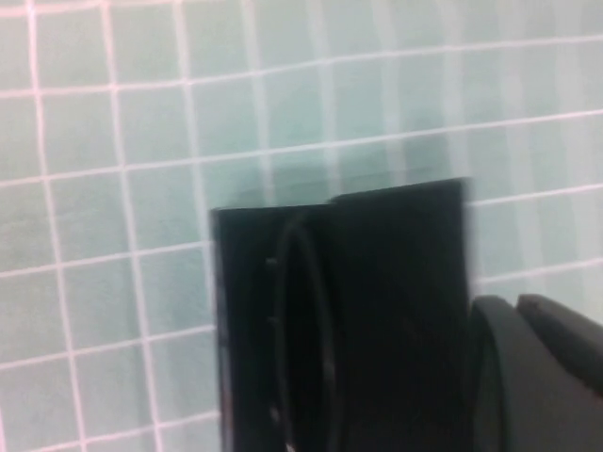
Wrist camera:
How far is it from the surface at (392,390) over to the surface at (291,15)? Tell me briefly. Answer: 9.0 inches
At what distance from the camera does the surface at (392,390) appear? Tell me briefly. Answer: Looks like 11.2 inches.
I'd like the distance from the camera to the surface at (94,385). Tell me briefly. Answer: That's 12.3 inches.
Can you tell how far the surface at (291,15) is from the camera? Tell me briefly. Answer: Roughly 13.7 inches.
Less than 6 inches between the lens and the surface at (185,222)? Return a boolean. Answer: False
Camera distance of the surface at (28,176)? Tell me briefly. Answer: Its depth is about 12.4 inches.
Calculate the distance from the surface at (94,385) to the surface at (28,176). Tell me briefly. Answer: Looks like 4.7 inches.
